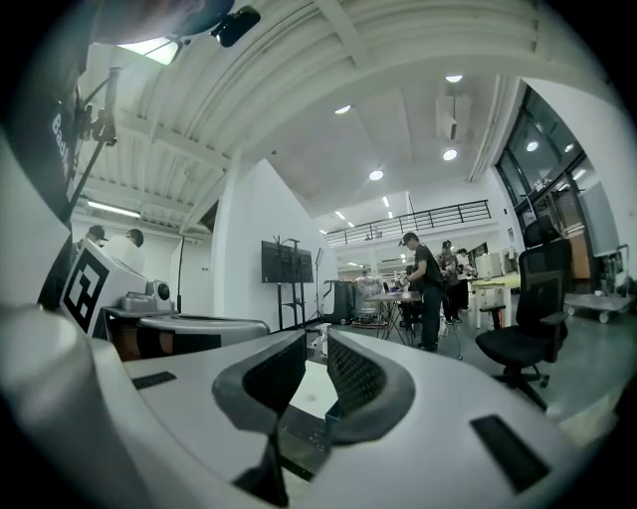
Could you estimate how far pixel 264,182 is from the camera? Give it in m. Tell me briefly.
Relative to the camera, pixel 264,182 sits at a depth of 2.688 m.

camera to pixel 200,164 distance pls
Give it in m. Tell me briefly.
The z-distance from the camera to pixel 200,164 is 1.532 m.

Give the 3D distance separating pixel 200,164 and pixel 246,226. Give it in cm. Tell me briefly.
Measured point to point, pixel 200,164 and pixel 246,226 are 135.2 cm apart.

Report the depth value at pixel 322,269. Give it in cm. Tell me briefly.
In camera coordinates, pixel 322,269 has a depth of 389.7 cm.

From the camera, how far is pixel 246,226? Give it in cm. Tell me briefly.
In camera coordinates, pixel 246,226 has a depth of 131.2 cm.

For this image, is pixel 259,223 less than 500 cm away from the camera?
yes

